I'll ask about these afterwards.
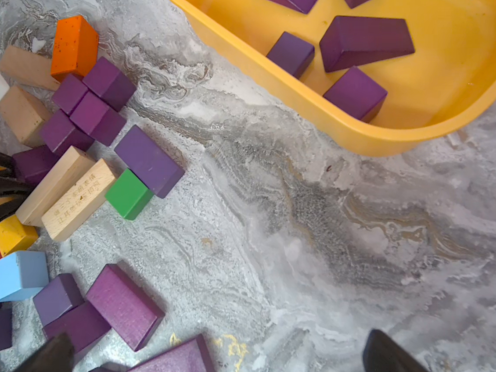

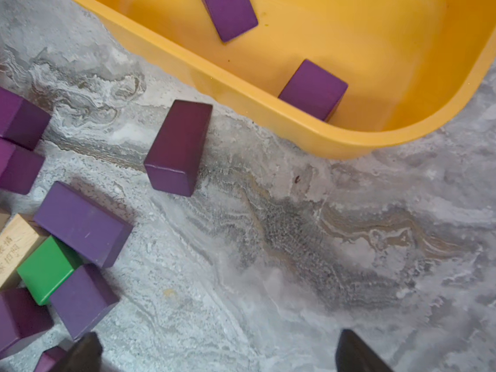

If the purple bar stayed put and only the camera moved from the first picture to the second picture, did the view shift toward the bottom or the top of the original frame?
the bottom
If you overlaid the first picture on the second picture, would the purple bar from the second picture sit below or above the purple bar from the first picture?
above
